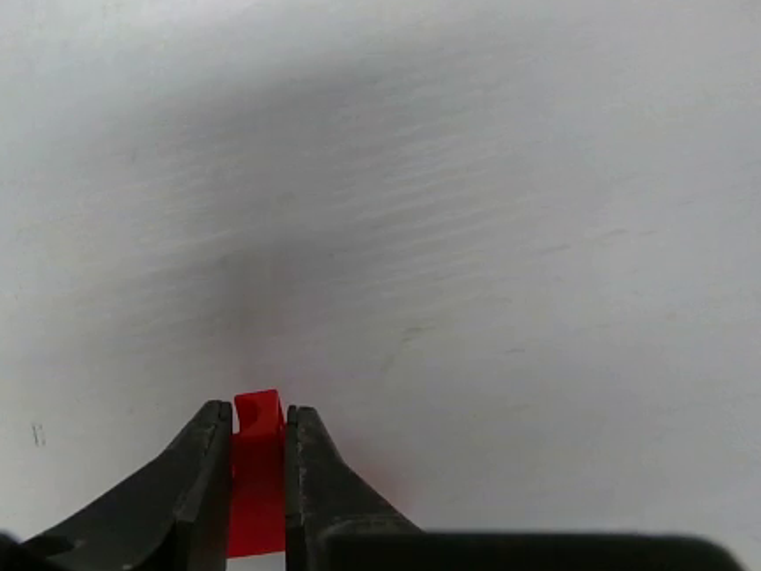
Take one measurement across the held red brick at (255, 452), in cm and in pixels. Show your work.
True size ≈ 3.6 cm
Edge pixels: (255, 393), (255, 556)
Size in pixels = 556 - 393 = 163 px
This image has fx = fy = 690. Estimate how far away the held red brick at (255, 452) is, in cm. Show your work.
Distance = focal length · true size / size in pixels = 690 · 3.6 / 163 = 15.2 cm
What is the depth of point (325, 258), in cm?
16.7
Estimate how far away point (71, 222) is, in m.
0.161
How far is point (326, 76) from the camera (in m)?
0.150
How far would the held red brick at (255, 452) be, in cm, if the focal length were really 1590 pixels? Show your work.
Distance = focal length · true size / size in pixels = 1590 · 3.6 / 163 = 35.1 cm
